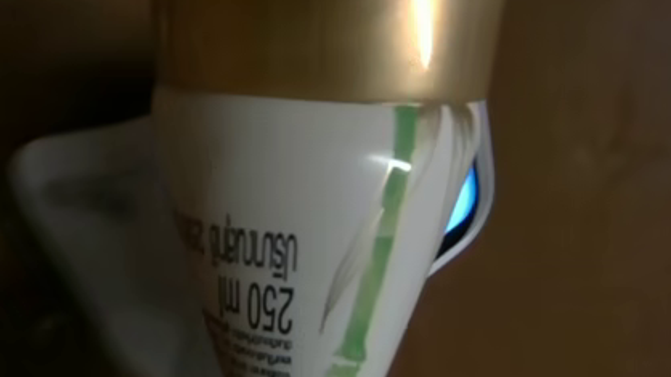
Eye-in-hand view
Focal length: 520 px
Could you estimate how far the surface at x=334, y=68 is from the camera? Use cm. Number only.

5.5

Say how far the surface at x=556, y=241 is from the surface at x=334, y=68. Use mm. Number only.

224

